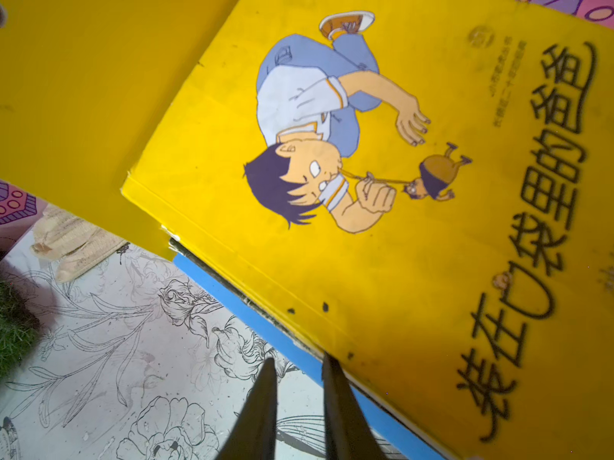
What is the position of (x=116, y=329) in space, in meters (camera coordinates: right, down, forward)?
(-0.229, 0.111, 0.306)

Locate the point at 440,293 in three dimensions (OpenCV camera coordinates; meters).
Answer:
(0.043, 0.019, 0.085)

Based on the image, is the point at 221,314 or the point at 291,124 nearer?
the point at 291,124

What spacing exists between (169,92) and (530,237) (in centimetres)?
15.2

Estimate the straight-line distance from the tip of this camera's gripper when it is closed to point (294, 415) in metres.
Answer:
0.207

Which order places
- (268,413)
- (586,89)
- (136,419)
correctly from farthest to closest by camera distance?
(136,419)
(586,89)
(268,413)

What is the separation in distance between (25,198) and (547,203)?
2.020 feet

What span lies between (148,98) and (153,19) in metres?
0.028

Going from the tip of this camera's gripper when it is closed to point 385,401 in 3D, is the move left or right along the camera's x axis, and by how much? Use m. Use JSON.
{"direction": "right", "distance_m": 0.029}

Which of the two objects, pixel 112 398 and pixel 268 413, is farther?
pixel 112 398

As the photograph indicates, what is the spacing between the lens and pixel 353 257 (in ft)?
0.305

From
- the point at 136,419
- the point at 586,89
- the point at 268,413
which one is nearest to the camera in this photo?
the point at 268,413

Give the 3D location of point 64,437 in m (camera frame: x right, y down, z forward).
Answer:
(-0.258, 0.207, 0.271)

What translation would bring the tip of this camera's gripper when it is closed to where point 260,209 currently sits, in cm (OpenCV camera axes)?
(-1.4, -5.6, 0.6)

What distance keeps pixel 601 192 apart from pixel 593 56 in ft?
0.160

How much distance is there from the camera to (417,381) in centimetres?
8.1

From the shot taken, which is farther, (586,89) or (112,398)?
(112,398)

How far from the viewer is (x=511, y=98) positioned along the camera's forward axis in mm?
97

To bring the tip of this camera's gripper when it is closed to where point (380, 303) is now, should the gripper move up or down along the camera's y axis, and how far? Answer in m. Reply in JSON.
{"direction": "up", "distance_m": 0.025}

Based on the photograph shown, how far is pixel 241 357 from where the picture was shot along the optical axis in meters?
0.283

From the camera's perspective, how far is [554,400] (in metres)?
0.074

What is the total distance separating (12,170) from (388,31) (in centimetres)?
14.9

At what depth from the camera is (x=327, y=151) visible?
10.2cm

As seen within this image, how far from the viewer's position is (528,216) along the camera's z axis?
87 mm

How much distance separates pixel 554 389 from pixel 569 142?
0.075 metres

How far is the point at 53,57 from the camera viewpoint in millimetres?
79

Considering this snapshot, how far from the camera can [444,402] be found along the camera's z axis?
7.9cm
